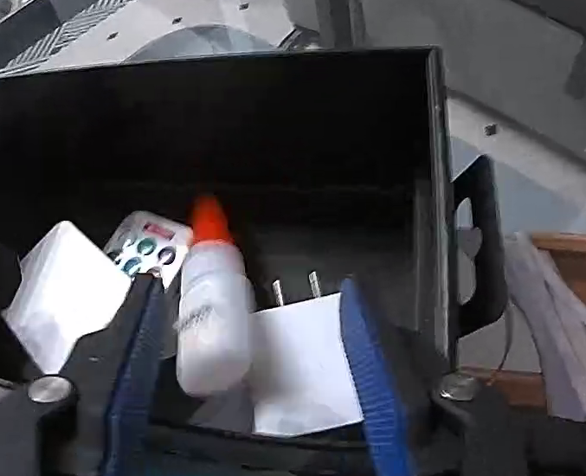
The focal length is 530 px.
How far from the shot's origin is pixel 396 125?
0.556 ft

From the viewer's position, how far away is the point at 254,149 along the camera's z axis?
0.628 ft

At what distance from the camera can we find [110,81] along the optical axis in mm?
176

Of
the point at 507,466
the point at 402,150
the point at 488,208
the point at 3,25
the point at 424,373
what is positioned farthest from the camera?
the point at 3,25

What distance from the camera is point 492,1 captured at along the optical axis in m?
0.29

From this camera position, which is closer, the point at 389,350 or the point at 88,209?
the point at 389,350

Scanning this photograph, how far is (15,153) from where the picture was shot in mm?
197

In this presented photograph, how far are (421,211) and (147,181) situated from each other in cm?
11.2

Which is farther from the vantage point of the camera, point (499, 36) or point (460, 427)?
point (499, 36)

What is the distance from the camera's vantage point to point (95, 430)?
0.243 feet

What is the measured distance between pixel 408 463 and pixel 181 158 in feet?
0.52

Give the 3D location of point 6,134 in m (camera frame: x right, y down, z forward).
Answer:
(-0.116, -0.039, 0.191)

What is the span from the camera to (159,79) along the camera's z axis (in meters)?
0.17

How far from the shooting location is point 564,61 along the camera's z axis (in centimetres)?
24.3

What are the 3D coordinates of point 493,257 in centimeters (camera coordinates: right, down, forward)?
(5.9, 0.7, 14.8)

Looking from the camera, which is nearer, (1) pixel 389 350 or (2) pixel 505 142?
(1) pixel 389 350

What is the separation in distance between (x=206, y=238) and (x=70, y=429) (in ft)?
0.38

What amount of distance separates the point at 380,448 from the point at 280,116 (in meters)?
0.12

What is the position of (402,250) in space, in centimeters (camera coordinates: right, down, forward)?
(3.7, 0.5, 17.8)

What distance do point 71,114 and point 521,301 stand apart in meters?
0.18

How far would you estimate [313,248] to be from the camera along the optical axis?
0.19 meters

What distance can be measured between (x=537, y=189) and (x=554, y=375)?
0.08 meters

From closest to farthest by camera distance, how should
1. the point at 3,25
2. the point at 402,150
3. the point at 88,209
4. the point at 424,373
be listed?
the point at 424,373 → the point at 402,150 → the point at 88,209 → the point at 3,25
